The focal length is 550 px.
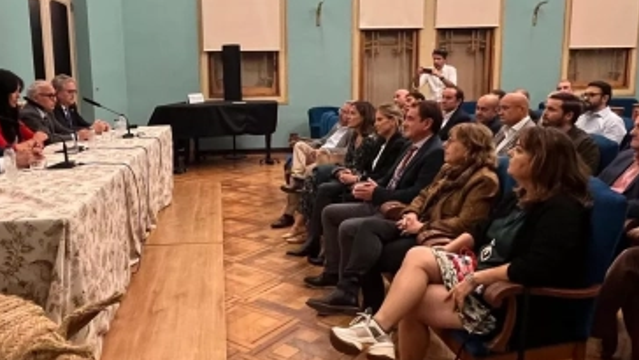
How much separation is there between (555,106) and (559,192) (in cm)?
158

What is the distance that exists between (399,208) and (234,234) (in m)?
1.72

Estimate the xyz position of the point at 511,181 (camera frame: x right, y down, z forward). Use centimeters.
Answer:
(78, 1, 234)

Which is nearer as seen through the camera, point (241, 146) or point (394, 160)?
point (394, 160)

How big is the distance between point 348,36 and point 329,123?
206 cm

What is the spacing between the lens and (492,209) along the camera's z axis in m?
2.35

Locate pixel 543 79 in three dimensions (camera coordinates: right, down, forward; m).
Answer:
(3.13, -1.42, 8.10)

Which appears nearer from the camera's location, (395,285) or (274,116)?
(395,285)

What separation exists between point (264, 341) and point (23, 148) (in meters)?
1.50

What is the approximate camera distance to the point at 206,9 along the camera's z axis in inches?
277

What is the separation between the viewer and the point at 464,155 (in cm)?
240

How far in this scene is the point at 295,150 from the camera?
461cm

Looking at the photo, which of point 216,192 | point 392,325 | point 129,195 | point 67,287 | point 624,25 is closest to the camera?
point 67,287

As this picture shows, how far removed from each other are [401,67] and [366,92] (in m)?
0.61

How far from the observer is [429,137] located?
9.57ft

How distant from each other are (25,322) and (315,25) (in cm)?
663

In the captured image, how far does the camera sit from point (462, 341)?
1817 mm

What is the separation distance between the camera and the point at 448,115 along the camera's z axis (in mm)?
4641

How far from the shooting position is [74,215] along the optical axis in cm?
160

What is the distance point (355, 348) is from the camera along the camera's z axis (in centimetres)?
217

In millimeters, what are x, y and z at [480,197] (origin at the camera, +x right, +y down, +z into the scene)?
(651, 70, 2332)

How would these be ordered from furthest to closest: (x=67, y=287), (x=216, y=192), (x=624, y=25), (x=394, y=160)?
(x=624, y=25) → (x=216, y=192) → (x=394, y=160) → (x=67, y=287)

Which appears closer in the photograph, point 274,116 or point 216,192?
point 216,192
